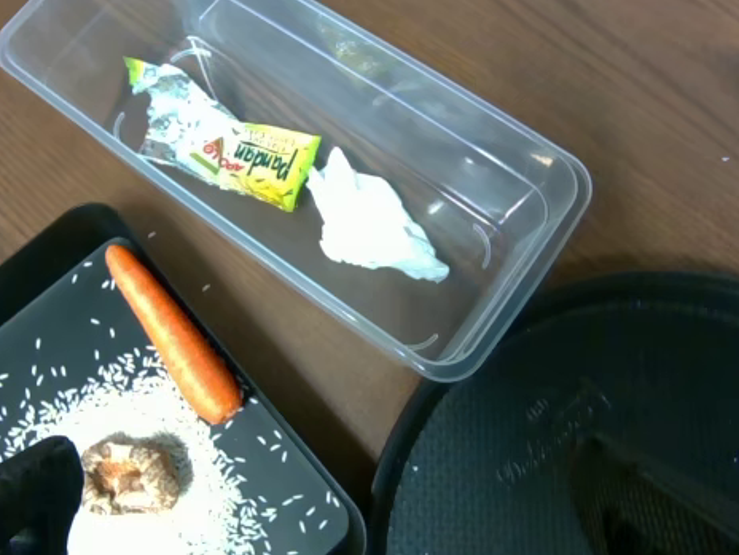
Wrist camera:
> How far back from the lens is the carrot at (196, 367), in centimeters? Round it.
31 cm
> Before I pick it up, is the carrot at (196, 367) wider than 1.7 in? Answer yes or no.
no
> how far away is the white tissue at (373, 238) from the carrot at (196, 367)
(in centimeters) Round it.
13 cm
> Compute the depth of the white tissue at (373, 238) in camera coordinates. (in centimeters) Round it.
31 cm
